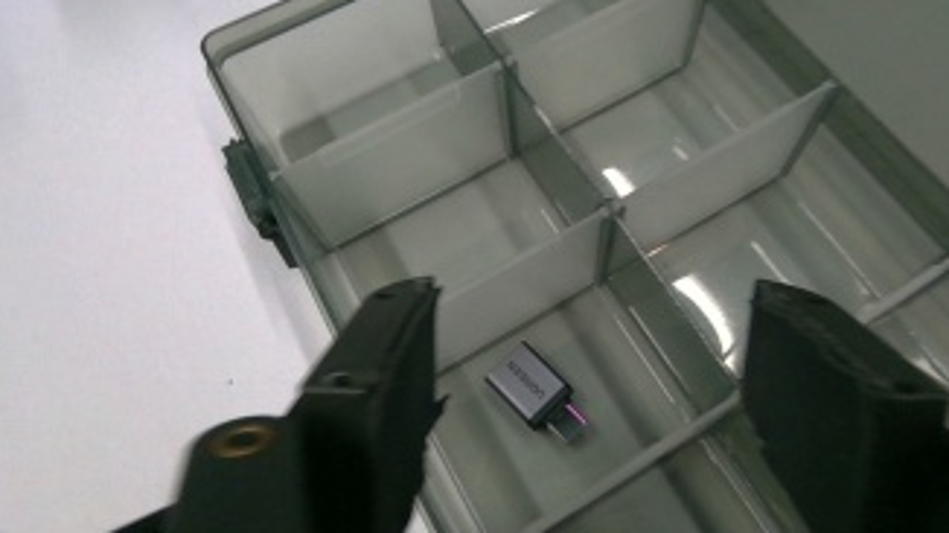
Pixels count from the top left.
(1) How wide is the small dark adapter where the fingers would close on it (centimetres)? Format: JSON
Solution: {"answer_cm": 1.4}
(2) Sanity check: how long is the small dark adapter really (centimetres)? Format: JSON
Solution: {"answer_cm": 2.7}
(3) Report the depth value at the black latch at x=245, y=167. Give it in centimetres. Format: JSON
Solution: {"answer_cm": 15.6}
